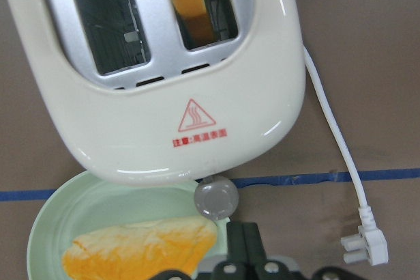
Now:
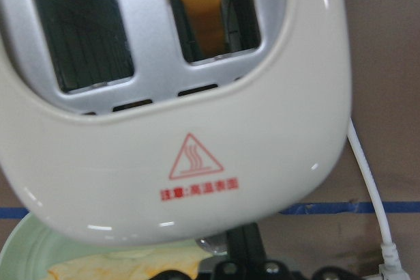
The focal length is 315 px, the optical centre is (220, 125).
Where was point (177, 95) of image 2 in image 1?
[181, 72]
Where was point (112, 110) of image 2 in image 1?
[136, 85]
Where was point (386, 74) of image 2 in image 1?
[355, 61]
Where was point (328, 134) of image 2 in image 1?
[289, 96]
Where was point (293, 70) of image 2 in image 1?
[261, 51]
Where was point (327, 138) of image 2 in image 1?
[288, 98]
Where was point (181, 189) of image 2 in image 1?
[186, 138]
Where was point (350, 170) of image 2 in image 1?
[329, 145]
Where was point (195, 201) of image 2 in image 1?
[197, 146]
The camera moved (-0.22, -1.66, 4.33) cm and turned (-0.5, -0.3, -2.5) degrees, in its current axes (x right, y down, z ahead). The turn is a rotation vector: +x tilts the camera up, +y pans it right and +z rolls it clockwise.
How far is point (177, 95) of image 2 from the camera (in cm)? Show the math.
In image 1: (181, 72)
Lens distortion: small
Without the rotation = (181, 72) rotated by (0.5, 0.3, 2.5) degrees = (185, 68)
Parallax in y = 68 − 95 = -27 px
Pixels from centre = 68 − 125 = -57 px
Depth = (focal length × move down − pixels from centre × move ahead) / parallax = (315 × (-1.66) − (-57) × 4.33) / (-27) = (-522.9 − (-246.81)) / (-27) = -276.09 / (-27) = 10.2 cm
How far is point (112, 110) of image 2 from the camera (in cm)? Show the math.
In image 1: (136, 85)
Lens distortion: small
Without the rotation = (136, 85) rotated by (0.5, 0.3, 2.5) degrees = (140, 79)
Parallax in y = 79 − 110 = -31 px
Pixels from centre = 79 − 125 = -46 px
Depth = (focal length × move down − pixels from centre × move ahead) / parallax = (315 × (-1.66) − (-46) × 4.33) / (-31) = (-522.9 − (-199.18)) / (-31) = -323.72 / (-31) = 10.4 cm
